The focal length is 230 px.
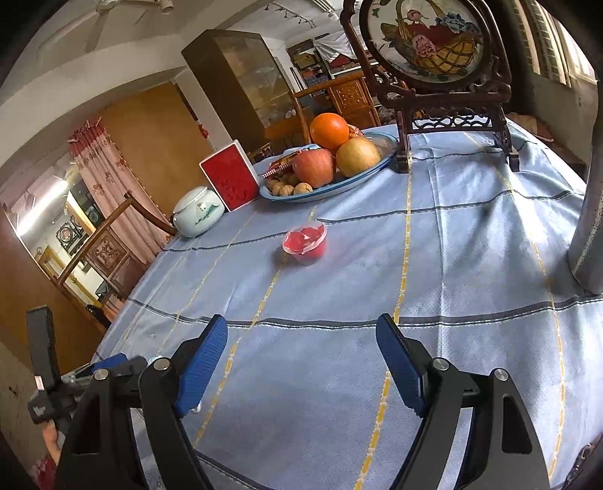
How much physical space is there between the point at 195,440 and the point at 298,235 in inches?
10.36

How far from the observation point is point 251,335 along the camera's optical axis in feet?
0.768

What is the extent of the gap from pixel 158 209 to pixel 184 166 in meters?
0.613

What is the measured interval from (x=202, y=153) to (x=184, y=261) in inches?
89.40

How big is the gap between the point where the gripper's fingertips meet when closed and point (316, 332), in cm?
8.5

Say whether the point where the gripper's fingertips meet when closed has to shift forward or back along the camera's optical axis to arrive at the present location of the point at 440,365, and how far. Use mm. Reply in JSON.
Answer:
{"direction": "back", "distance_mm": 61}

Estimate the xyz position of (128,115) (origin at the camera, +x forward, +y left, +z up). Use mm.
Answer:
(1356, 1585, 1281)

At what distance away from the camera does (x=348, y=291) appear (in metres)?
0.225

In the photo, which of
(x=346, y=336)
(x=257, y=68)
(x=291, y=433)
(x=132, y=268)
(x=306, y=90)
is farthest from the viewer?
(x=257, y=68)

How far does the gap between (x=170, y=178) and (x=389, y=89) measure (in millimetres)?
2143

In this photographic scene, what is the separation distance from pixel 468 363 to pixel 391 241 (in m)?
0.159

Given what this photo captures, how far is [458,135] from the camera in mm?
374

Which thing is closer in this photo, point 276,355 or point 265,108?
point 276,355

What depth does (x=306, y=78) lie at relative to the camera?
4.127 m

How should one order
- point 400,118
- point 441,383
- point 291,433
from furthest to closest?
point 400,118
point 291,433
point 441,383

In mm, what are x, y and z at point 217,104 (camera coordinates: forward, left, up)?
(1946, 903, 1615)

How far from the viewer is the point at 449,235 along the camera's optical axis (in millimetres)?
215

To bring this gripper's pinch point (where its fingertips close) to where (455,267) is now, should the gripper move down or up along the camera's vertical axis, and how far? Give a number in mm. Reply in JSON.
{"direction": "up", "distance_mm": 26}

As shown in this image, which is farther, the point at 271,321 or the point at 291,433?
the point at 271,321

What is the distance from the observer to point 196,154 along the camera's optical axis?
7.024 ft

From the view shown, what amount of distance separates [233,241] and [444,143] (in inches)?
18.31

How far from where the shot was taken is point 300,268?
0.917ft

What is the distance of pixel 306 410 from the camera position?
153 mm

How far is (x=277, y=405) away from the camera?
16.5cm

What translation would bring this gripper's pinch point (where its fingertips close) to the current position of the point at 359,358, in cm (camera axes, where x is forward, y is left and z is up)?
(4.1, -4.5, -4.5)

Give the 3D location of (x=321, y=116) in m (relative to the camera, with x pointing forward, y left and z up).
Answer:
(0.358, -0.033, 0.249)

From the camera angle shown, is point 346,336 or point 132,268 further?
point 132,268
